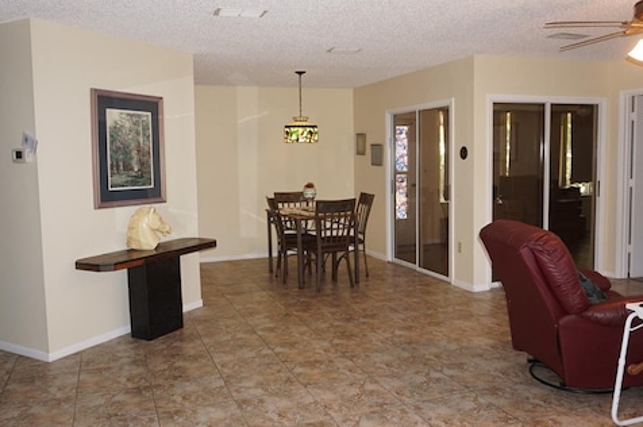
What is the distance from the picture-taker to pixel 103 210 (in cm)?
443

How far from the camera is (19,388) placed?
3.59 metres

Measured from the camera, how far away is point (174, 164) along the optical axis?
510 centimetres

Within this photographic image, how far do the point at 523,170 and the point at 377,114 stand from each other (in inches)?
89.8

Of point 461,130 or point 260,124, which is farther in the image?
point 260,124

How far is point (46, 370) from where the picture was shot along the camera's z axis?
12.7 feet

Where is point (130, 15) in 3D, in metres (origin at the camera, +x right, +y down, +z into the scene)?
(-1.28, -1.32, 3.90)

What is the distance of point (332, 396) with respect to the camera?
3412mm

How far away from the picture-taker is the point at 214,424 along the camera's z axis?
3.08 metres

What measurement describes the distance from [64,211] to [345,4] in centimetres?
240

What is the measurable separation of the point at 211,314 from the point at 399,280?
7.42 ft

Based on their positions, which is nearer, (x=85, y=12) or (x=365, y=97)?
(x=85, y=12)

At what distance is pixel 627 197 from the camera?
6.33 meters

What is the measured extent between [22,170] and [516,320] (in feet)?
11.2

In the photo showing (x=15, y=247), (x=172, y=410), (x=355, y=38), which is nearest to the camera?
(x=172, y=410)

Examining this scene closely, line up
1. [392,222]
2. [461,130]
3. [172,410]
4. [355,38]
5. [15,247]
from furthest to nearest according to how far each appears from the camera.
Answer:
[392,222] → [461,130] → [355,38] → [15,247] → [172,410]

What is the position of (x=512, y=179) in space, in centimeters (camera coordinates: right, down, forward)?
(199, -36, 609)

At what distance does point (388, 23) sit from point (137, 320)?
2.95 m

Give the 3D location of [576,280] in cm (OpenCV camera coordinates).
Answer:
(135, 35, 311)

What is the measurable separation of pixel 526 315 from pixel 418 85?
12.5ft

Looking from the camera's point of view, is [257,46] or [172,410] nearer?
[172,410]

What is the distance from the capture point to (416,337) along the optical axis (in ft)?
14.7

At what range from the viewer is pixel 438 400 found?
131 inches
